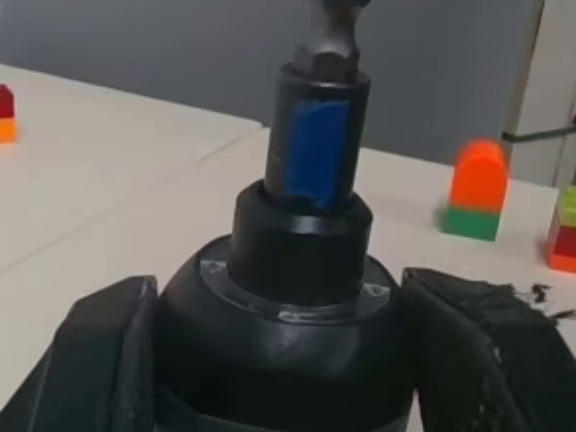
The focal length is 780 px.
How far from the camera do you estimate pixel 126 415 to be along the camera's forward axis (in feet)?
0.24

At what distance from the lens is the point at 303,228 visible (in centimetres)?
8.8

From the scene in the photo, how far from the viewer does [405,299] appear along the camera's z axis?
3.85 inches

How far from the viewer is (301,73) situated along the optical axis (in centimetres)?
8.5

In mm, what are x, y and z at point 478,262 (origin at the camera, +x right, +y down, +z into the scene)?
(108, 27, 459)

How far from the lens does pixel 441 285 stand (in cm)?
9.4

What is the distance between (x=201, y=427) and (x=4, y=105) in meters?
0.55

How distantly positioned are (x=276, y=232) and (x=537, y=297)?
1.209 feet

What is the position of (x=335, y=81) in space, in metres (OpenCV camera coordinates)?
(0.005, -0.014, 0.085)

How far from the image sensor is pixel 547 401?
0.07 metres

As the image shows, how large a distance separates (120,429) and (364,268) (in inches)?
1.63

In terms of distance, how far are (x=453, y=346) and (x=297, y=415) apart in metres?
0.02

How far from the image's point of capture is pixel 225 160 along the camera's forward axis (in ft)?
1.94

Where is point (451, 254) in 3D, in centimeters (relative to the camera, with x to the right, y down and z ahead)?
(9.4, 2.3, 46.7)

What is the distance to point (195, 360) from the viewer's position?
8.9 cm

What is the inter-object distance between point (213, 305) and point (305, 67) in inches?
1.14

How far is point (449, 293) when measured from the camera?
90mm

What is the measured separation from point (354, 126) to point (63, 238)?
386 mm
